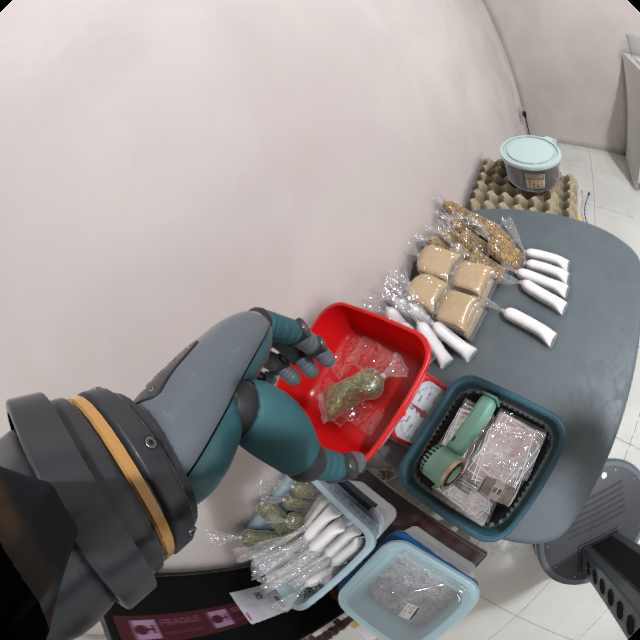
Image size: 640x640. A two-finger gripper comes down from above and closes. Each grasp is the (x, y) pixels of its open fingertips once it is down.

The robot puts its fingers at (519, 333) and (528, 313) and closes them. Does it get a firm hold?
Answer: Yes

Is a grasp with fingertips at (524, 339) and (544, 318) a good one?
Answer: Yes

